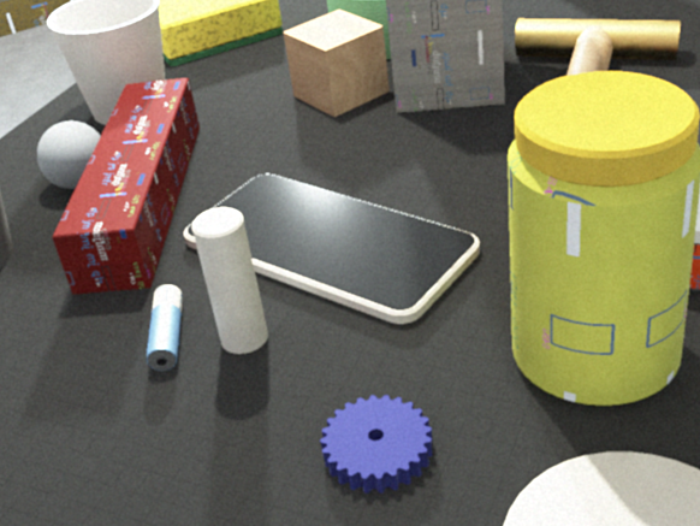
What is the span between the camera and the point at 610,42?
0.641 m

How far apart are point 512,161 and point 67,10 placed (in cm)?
42.3

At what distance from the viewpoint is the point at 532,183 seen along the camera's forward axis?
35.0cm

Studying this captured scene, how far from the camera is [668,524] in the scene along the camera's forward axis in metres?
0.345

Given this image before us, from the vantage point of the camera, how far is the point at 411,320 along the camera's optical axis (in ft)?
1.496

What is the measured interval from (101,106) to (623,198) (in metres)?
0.432

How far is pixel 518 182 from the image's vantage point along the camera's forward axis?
35.7cm

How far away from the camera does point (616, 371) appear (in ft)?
1.251

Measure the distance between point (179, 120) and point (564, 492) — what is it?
0.348 metres

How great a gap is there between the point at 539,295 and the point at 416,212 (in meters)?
0.169

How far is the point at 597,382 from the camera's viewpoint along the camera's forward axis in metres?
0.386

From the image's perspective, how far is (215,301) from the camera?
0.436 m

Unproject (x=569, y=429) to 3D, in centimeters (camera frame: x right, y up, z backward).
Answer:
(9.1, -6.9, -39.2)

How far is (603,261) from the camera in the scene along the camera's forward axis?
35.0 centimetres

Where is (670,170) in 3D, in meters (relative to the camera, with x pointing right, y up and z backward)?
(0.114, 0.033, -0.334)

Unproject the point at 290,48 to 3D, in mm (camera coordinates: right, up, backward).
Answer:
(-41, 148, -647)
